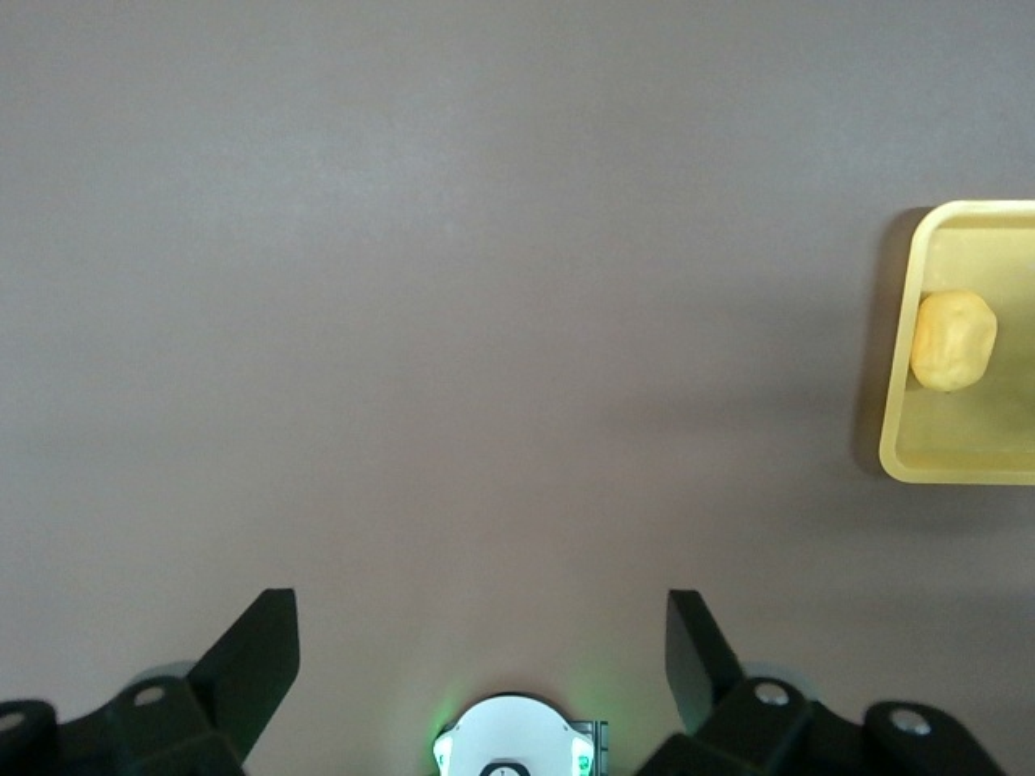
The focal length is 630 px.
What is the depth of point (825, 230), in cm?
57.0
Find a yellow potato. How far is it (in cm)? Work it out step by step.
Pixel: (958, 327)
Edges: (946, 390), (962, 291)
Apparent size = sqrt((962 - 946)^2 + (390 - 291)^2) = 100 px
Physical size: about 8.9 cm
Distance = focal length * physical size / apparent size = 630 * 8.9 / 100 = 56.1 cm
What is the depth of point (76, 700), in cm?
77.1
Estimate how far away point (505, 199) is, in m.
0.58
